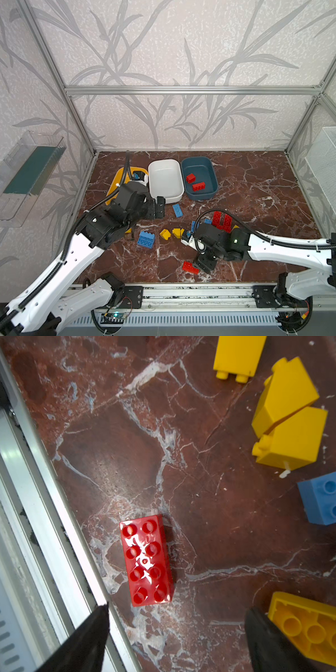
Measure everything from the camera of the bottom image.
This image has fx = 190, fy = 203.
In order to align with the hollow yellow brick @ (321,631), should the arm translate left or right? Right.
